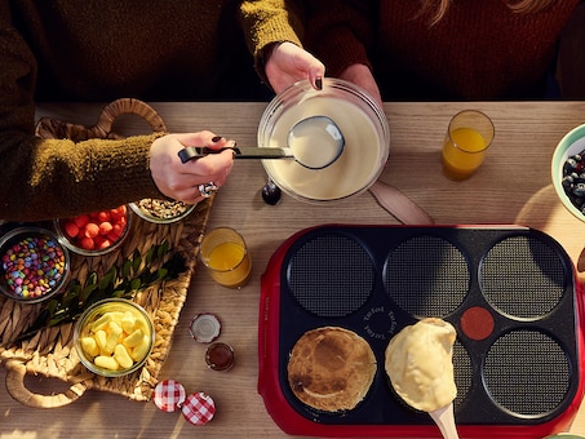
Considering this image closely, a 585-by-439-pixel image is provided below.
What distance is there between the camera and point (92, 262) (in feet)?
4.85

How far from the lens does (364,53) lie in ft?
5.17

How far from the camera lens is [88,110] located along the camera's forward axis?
1.58m

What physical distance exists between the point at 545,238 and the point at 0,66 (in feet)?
3.66

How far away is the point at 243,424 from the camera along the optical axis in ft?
4.57

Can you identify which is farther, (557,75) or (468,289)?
(557,75)

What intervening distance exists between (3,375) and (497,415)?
1.00m

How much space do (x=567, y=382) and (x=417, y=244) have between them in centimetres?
38

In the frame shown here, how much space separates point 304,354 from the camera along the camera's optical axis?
4.17ft

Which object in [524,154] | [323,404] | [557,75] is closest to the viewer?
[323,404]

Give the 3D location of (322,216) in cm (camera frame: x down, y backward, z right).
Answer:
(-1, -148, 7)

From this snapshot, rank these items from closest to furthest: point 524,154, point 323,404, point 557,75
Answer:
point 323,404 < point 524,154 < point 557,75

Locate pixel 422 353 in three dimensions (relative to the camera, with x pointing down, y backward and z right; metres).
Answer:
(0.24, -1.19, 0.23)

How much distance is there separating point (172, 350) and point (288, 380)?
0.98ft

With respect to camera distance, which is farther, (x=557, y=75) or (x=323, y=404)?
(x=557, y=75)

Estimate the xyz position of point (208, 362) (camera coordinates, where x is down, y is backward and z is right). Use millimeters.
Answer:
(292, -1406, -171)

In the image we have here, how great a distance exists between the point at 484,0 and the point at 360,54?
32 centimetres

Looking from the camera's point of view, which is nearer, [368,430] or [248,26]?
[368,430]

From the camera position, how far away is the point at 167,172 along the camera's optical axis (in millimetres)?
1282

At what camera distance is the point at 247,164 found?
153cm

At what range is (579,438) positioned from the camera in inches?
45.9

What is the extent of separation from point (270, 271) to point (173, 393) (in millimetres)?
311

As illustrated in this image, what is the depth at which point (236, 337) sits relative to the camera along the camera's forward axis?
1.44 metres
